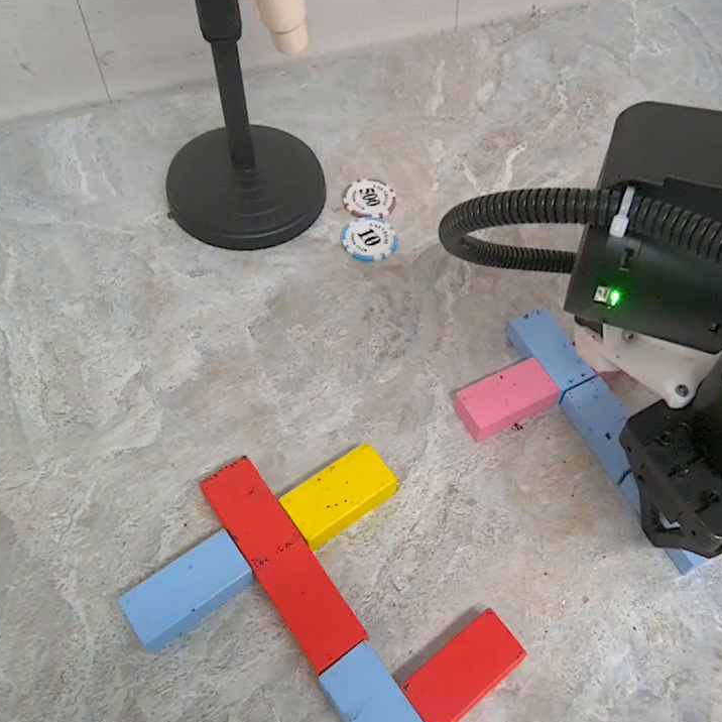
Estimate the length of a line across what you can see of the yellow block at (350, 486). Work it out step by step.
True span ≈ 5.8 cm
Opposite edges: (297, 525), (384, 462)
Span in pixels = √((384 - 297)² + (525 - 462)²) = 107 px
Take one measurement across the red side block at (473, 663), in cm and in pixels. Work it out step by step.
True span ≈ 5.8 cm
Opposite edges: (418, 713), (509, 632)
Span in pixels = √((509 - 418)² + (713 - 632)²) = 122 px
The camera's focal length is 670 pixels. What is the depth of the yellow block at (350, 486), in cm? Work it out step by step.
Distance = focal length × true span / span in pixels = 670 × 5.8 / 107 = 36.3 cm
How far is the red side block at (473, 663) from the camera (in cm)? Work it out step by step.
Distance = focal length × true span / span in pixels = 670 × 5.8 / 122 = 31.9 cm
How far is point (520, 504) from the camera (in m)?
0.398
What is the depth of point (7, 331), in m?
0.428
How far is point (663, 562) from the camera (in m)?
0.389
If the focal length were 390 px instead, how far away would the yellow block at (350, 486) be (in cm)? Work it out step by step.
Distance = focal length × true span / span in pixels = 390 × 5.8 / 107 = 21.1 cm
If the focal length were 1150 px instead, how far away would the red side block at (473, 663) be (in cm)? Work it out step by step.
Distance = focal length × true span / span in pixels = 1150 × 5.8 / 122 = 54.7 cm
